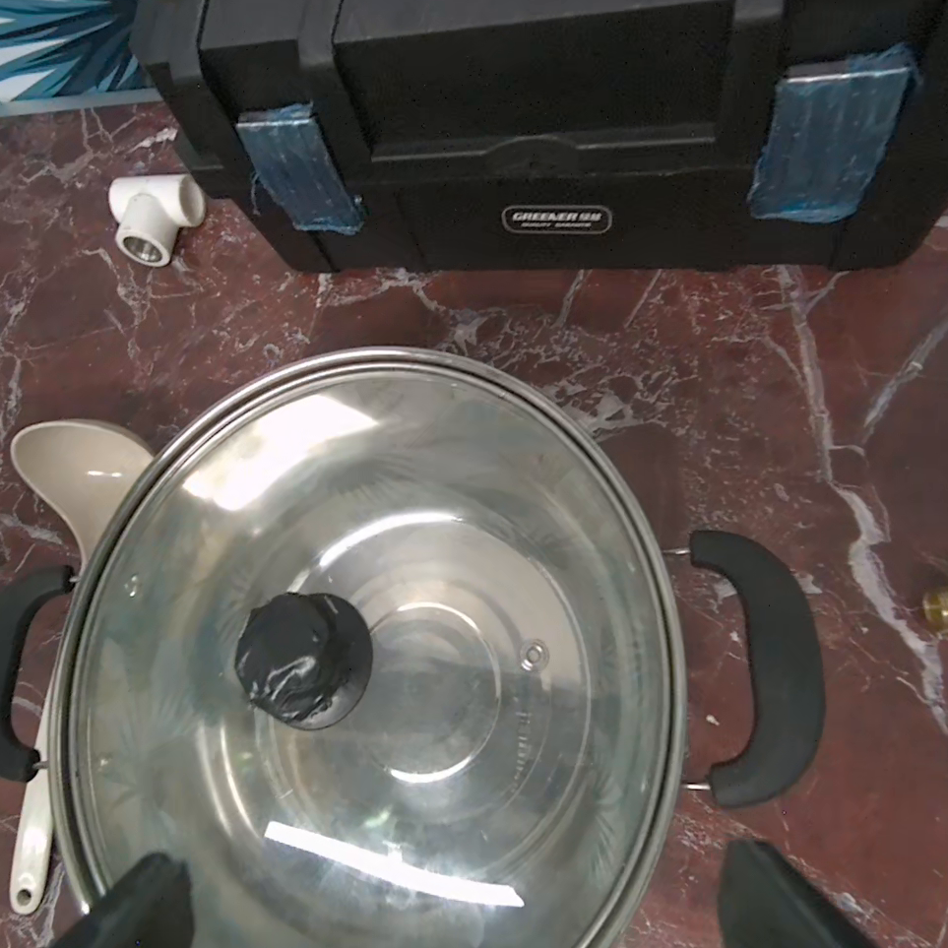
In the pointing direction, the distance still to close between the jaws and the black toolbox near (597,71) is 10 in.
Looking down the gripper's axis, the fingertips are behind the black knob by 4 in.
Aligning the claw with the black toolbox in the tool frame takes 2 in right and 4 in up.
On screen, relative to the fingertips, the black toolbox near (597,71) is higher.
